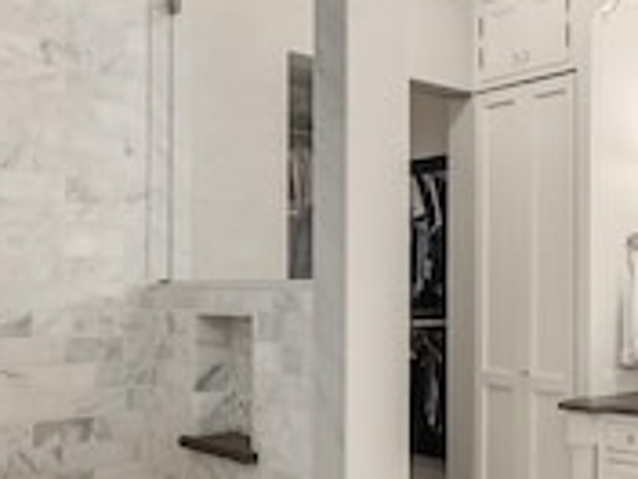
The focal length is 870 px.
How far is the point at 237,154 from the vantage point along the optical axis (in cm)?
330

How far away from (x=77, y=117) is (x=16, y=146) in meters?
0.21

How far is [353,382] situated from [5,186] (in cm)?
148

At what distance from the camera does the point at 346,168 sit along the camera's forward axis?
86.7 inches

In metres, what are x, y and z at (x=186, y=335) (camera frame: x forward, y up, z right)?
(3.06, -0.31, -0.36)

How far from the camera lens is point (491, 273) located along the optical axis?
389 centimetres

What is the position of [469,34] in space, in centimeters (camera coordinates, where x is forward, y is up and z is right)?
(404, 92, 69)

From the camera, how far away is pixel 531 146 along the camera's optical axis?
369cm

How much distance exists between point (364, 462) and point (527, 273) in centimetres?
174

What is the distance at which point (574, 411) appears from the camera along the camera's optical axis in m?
3.14

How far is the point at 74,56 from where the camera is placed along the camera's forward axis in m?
3.32

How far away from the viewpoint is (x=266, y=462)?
249 centimetres

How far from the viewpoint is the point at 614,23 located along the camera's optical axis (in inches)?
135

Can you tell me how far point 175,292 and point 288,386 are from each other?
0.83 meters

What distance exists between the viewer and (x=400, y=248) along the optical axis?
2276 mm

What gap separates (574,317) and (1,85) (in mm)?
2034

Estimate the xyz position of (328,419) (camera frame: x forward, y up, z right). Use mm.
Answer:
(2207, -436, 38)
